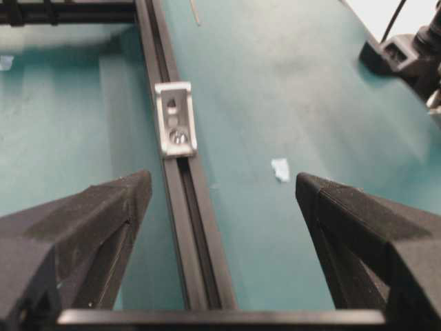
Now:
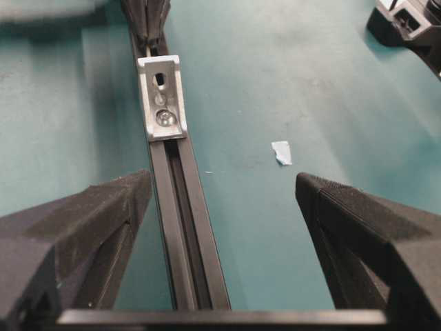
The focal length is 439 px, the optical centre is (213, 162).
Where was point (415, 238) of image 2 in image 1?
on the gripper
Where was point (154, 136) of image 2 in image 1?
[168, 153]
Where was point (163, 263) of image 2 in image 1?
[174, 266]
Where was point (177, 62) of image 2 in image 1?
[189, 90]
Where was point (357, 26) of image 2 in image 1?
[350, 58]
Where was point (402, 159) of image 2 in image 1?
[390, 178]
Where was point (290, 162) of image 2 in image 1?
[288, 179]
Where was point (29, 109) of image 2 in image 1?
[52, 129]
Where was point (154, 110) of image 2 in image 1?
[167, 131]
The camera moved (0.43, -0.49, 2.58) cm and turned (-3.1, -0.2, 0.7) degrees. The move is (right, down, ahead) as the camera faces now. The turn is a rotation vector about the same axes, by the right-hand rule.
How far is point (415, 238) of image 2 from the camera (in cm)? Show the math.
In image 1: it moves with the camera, so can't triangulate
Estimated depth ≈ 9.1 cm
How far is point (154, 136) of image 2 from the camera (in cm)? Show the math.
In image 1: (168, 153)
Lens distortion: small
Without the rotation = (168, 153) rotated by (3.1, 0.2, -0.7) degrees = (169, 130)
Shift in x = 169 - 154 = 15 px
Pixels from centre = 169 - 213 = -44 px
Depth = (focal length · move right - pixels from centre · move ahead) / shift = (439 · 0.43 - (-44) · 2.58) / 15 = (188.77 - (-113.52)) / 15 = 302.29 / 15 = 20.2 cm
